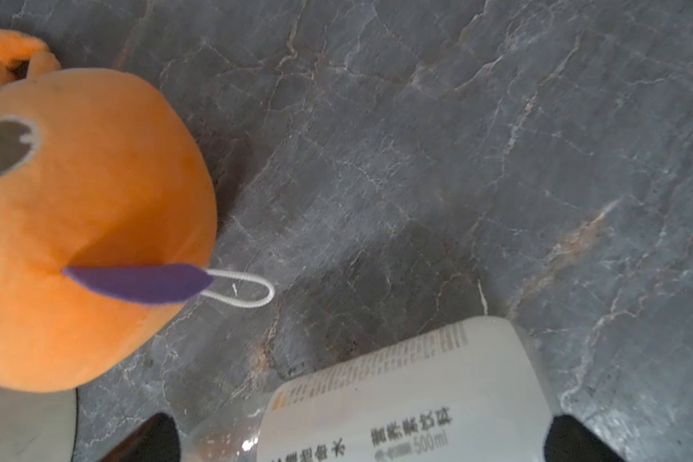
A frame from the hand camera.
- What is the projected distance from the fingertips to the orange plush toy near 48,198 along the approach direction? Round it.
- 5 centimeters
- Up or down, going by the wrist camera, to point the end effector at the orange plush toy near 48,198?
- Up
- On which side, left or right, of the fingers is the orange plush toy near 48,198?
- Left
